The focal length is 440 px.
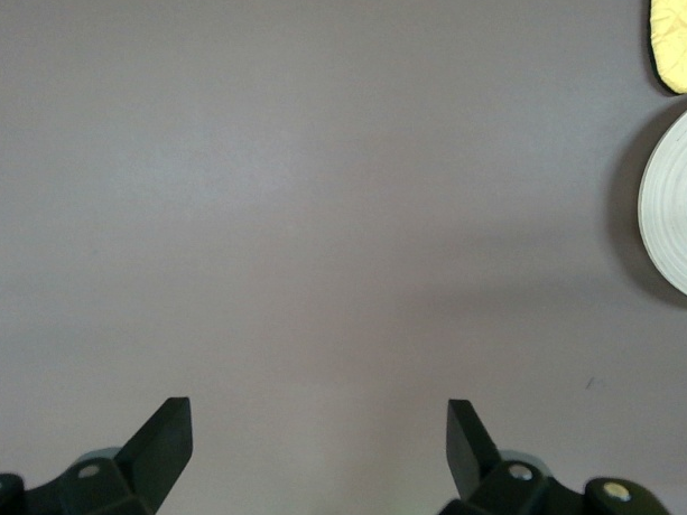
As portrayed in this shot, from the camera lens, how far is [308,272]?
24.71 inches

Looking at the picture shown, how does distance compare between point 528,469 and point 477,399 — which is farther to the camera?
point 477,399

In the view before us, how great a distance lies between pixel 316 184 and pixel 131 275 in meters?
0.306

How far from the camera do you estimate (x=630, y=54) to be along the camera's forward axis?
57.1 centimetres

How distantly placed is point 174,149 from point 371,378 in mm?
437

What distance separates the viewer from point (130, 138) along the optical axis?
61.2cm

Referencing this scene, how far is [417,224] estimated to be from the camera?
612 millimetres

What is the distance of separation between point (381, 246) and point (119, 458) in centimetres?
52.0

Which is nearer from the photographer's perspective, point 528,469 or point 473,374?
point 528,469

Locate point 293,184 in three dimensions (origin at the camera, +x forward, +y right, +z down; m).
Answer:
(0.611, -0.071, -0.103)

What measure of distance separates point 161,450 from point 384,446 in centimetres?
59.4

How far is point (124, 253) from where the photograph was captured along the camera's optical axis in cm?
63.6

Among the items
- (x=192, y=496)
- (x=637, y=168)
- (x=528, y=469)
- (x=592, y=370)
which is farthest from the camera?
(x=192, y=496)

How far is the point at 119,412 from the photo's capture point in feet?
2.203

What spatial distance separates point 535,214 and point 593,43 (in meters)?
0.235

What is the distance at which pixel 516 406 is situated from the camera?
2.113ft

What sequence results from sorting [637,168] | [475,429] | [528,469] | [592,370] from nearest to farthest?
[528,469] < [475,429] < [637,168] < [592,370]

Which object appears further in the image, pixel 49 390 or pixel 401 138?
pixel 49 390

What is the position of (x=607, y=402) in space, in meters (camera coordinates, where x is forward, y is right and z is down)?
(0.638, 0.394, 0.217)

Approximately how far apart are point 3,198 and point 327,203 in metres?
0.474

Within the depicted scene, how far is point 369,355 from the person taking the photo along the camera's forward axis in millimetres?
642

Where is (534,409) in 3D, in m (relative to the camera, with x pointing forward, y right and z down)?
(0.644, 0.285, 0.228)

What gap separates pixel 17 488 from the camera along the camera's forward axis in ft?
0.325
